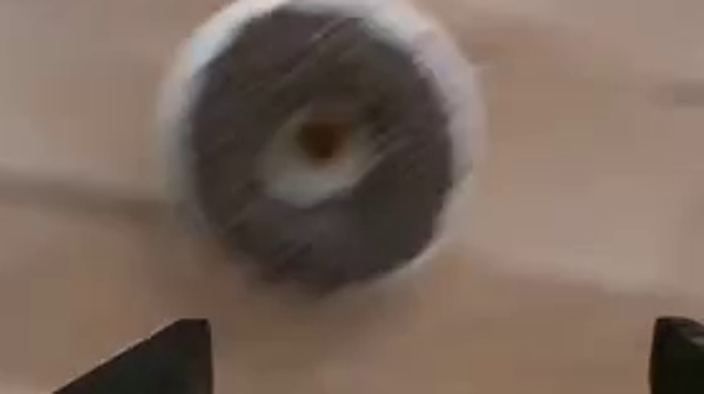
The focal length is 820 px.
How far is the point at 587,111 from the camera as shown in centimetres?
14.5

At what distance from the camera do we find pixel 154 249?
0.492ft

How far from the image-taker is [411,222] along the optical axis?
0.131 metres

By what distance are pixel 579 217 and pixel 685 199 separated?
0.066ft

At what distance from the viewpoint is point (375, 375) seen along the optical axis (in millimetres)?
160

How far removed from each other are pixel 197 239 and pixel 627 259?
81 millimetres

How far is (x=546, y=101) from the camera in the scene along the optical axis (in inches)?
5.69

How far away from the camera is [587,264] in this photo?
15.5cm

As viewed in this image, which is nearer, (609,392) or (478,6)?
(478,6)

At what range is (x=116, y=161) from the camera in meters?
0.145

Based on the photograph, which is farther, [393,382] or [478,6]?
[393,382]

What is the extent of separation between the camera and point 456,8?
139 mm

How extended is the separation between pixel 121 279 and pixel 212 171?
3.7 cm

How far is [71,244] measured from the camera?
0.490 feet

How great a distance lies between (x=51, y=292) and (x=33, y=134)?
0.030 metres

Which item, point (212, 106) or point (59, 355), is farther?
point (59, 355)

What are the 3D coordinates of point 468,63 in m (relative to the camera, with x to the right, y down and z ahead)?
(0.020, -0.023, 0.142)

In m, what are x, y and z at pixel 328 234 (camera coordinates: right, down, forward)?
(-0.004, 0.006, 0.132)

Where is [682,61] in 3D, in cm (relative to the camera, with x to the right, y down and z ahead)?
(5.8, -2.4, 14.3)

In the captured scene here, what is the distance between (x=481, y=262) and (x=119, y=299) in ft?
0.223

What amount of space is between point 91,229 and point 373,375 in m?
0.060
